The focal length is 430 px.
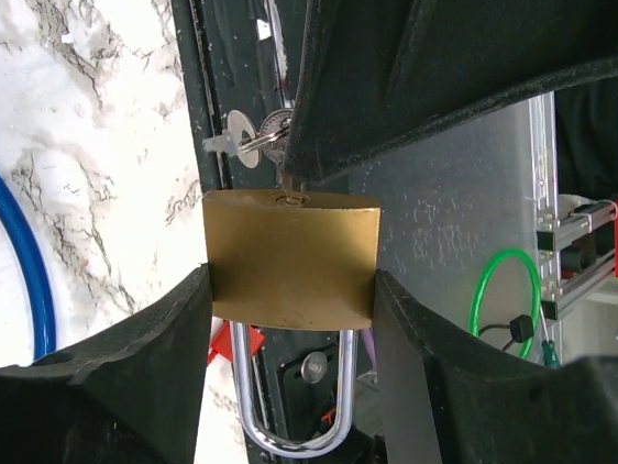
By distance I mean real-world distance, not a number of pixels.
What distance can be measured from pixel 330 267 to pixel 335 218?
17 mm

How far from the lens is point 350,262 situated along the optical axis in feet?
0.442

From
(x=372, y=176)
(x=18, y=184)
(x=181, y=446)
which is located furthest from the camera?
(x=372, y=176)

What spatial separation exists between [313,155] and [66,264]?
229 millimetres

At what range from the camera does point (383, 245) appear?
1.499ft

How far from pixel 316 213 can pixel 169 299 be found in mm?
47

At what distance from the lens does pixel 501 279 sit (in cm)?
61.3

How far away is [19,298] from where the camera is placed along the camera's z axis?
26.5 cm

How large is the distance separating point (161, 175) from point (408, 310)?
0.834 feet

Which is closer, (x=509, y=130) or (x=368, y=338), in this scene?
(x=368, y=338)

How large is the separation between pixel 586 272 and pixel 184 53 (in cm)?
78.3

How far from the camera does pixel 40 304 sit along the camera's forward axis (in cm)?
26.5

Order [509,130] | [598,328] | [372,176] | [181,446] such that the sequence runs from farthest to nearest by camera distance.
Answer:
1. [598,328]
2. [509,130]
3. [372,176]
4. [181,446]

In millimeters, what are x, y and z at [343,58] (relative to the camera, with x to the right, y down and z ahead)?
(8, -41, 102)

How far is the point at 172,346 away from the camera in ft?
0.312

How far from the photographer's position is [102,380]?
65 mm

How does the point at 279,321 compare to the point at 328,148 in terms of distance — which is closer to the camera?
the point at 328,148

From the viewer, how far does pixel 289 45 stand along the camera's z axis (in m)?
0.370

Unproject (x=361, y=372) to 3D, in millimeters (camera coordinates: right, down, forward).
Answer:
(55, 146, 448)

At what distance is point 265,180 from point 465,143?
0.301m

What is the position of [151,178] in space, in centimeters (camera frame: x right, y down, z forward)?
(-11.3, -3.8, 30.9)

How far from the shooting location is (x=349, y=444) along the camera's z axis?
39.3 cm
